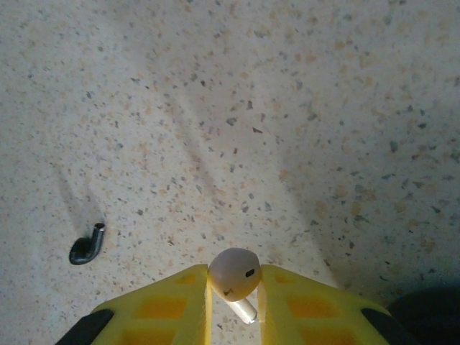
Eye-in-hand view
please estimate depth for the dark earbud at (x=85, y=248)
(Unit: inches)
About 6.5 inches from the camera.
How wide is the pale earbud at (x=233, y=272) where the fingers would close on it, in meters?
Probably around 0.014 meters.
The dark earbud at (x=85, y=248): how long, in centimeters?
Around 2.7 centimeters, longest side.
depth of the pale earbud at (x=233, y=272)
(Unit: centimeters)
Looks like 8.2 centimeters.
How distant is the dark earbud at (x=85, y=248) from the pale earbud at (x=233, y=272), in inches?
Looks like 4.8 inches.
